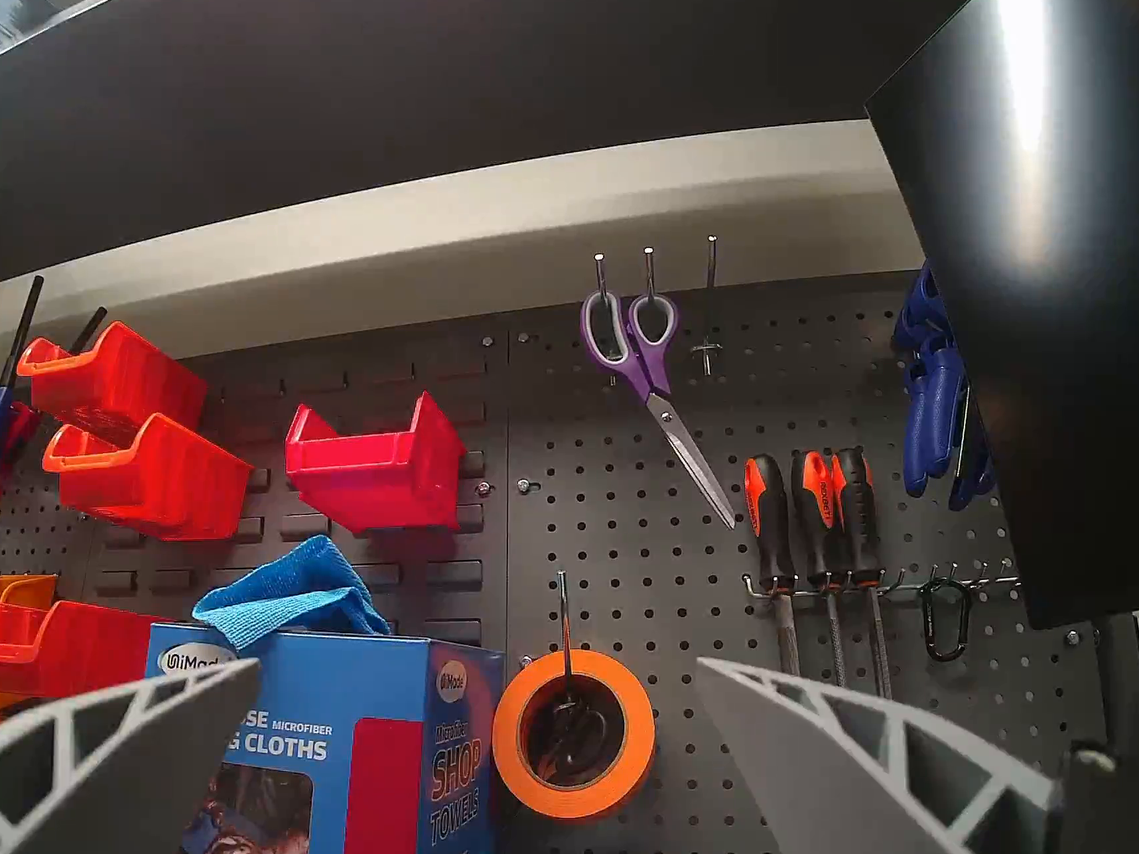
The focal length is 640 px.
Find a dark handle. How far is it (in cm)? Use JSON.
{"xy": [764, 489], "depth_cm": 47.9}
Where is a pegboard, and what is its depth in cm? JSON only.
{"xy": [611, 512], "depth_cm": 53.8}
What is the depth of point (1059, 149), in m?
0.263
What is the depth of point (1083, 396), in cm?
26.3
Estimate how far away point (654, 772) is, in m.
0.464
